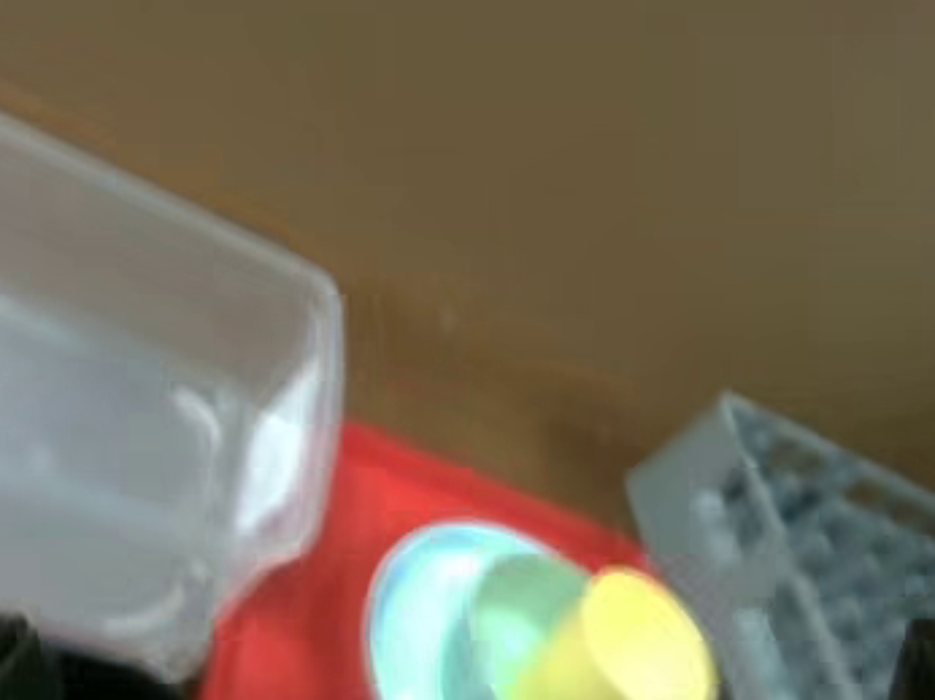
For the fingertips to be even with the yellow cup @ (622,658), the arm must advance 226 millimeters.
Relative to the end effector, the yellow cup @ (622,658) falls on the right.
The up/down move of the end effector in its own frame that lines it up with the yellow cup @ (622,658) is 228 millimeters down.
